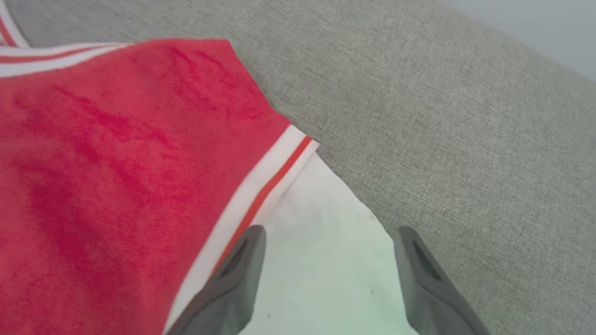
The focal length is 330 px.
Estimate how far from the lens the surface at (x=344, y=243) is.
around 15.9 cm
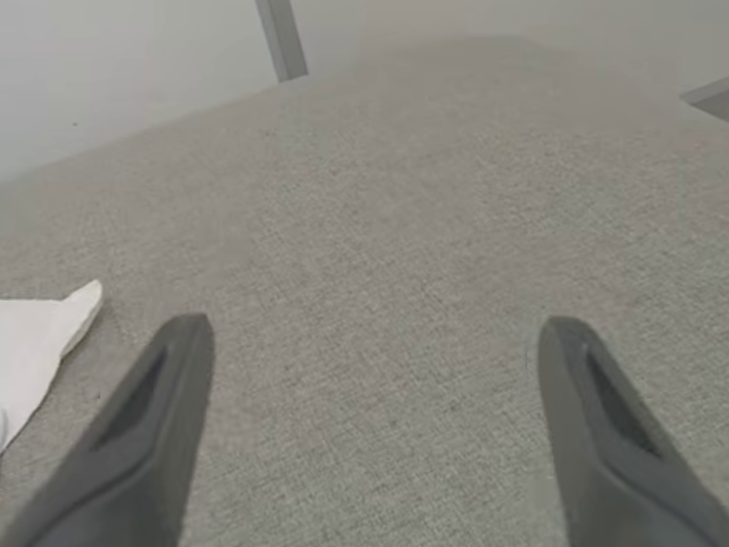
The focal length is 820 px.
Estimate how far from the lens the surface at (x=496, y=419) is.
around 24.4 cm
